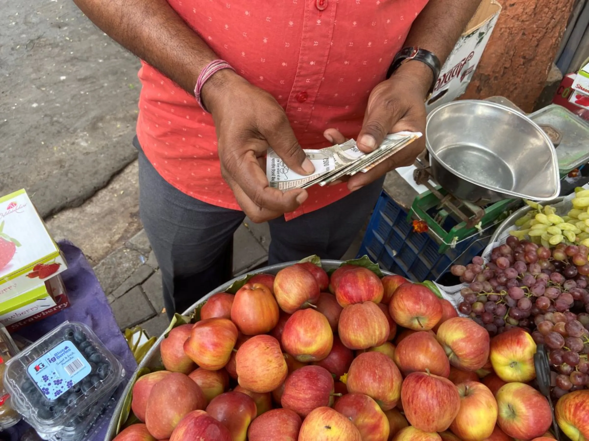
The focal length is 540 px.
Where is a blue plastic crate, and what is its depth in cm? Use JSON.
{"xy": [411, 246], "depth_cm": 122.0}
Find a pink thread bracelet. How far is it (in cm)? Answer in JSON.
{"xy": [208, 75], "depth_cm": 70.1}
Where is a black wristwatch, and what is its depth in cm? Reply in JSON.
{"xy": [417, 57], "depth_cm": 79.2}
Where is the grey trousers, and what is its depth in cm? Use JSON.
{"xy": [214, 227], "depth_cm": 92.7}
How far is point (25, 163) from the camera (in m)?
1.668
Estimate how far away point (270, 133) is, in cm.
69.5
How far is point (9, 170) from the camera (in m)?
1.649
